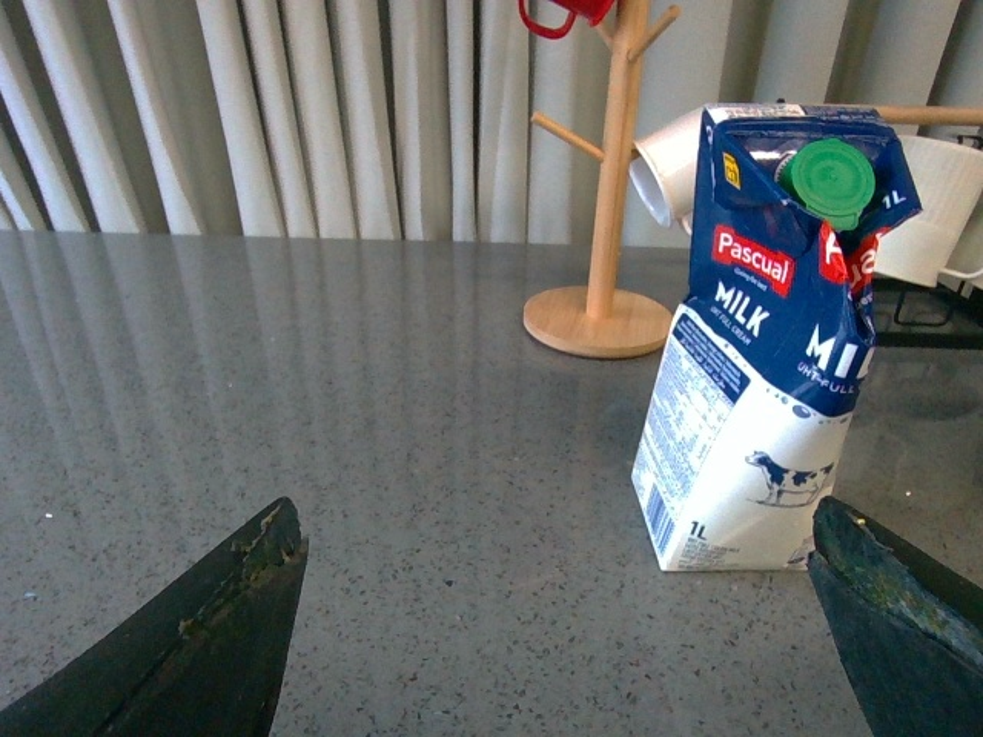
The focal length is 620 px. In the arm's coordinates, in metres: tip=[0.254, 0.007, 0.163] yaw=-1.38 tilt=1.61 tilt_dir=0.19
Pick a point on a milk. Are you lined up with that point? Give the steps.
Milk: at (768, 355)
Spot straight below the gripper: below the image
Error right in the image ≈ 0.098 m
Error up in the image ≈ 0.127 m
Image right, in the arm's axes = (cos(yaw), sin(yaw)) = (cos(-1.38), sin(-1.38)) = (0.190, -0.982)
Image up, in the arm's axes = (-sin(yaw), cos(yaw)) = (0.982, 0.190)
Move = error right × image right + error up × image up = 0.098 × (0.190, -0.982) + 0.127 × (0.982, 0.190) = (0.143, -0.072) m
Target = tip + move = (0.254, 0.007) + (0.143, -0.072) = (0.397, -0.065) m
Length of the move = √(0.143² + (-0.072)²) = 0.160 m
Lined up (within 0.02 m)? 0.160 ≥ 0.02, so no
